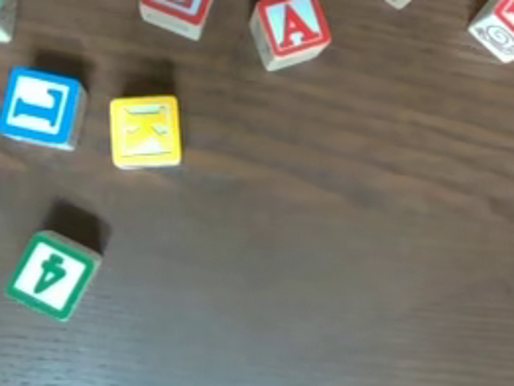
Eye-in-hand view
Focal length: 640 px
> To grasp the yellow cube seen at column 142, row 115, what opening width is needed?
3.1 cm
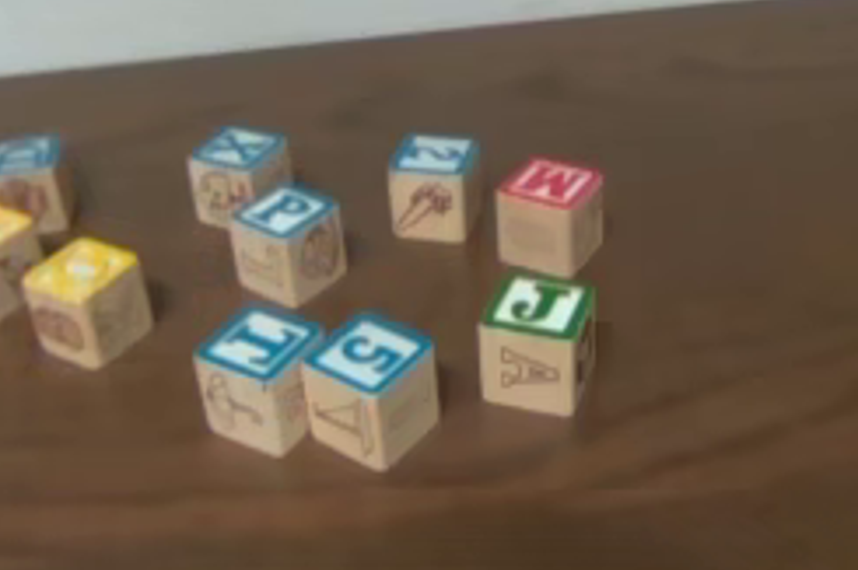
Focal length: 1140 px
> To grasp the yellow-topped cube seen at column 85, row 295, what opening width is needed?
3.9 cm
